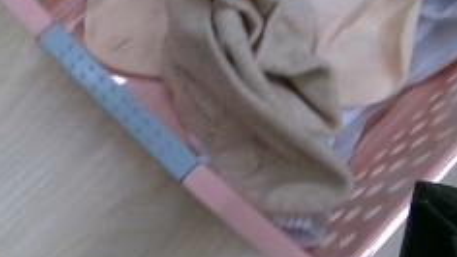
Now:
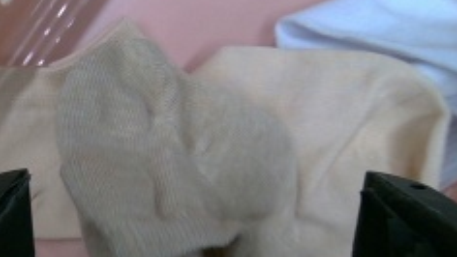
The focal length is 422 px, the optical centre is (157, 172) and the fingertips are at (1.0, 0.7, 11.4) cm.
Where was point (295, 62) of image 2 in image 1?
out of view
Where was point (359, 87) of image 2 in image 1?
out of view
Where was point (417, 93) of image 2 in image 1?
out of view
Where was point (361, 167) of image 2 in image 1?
[360, 38]
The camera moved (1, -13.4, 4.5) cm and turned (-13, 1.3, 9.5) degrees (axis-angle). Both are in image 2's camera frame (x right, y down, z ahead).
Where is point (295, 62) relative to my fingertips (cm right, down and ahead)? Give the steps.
Same point in image 1: out of view, so can't triangulate
Depth ≈ 15.3 cm
Right of the camera = (x - centre x) · depth / focal length = (295 - 157) · 15.3 / 422 = 5.0 cm
Down from the camera = (y - centre y) · depth / focal length = (62 - 172) · 15.3 / 422 = -4.0 cm
Offset = (right, down, depth) - fingertips = (5.0, -4.0, 15.3) - (1.0, 0.7, 11.4) = (4.0, -4.7, 3.9) cm
Between the fingers? no
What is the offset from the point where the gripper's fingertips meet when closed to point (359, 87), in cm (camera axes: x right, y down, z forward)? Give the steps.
Same point in image 1: out of view, so can't triangulate
Depth ≈ 14.7 cm
Right of the camera = (x - centre x) · depth / focal length = (359 - 157) · 14.7 / 422 = 7.0 cm
Down from the camera = (y - centre y) · depth / focal length = (87 - 172) · 14.7 / 422 = -3.0 cm
Offset = (right, down, depth) - fingertips = (7.0, -3.0, 14.7) - (1.0, 0.7, 11.4) = (6.0, -3.7, 3.3) cm
Between the fingers? no
